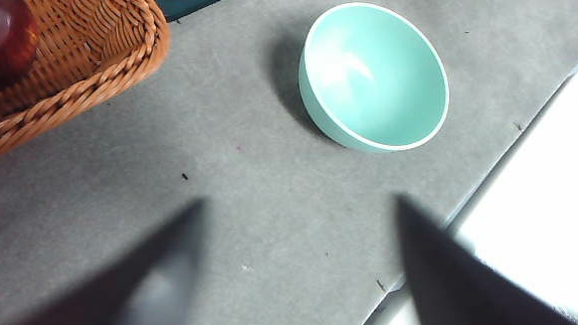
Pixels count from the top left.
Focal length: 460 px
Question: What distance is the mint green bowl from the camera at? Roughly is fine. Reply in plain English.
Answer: That's 40 centimeters.

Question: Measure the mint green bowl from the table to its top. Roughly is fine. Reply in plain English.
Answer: It's 5 centimeters tall.

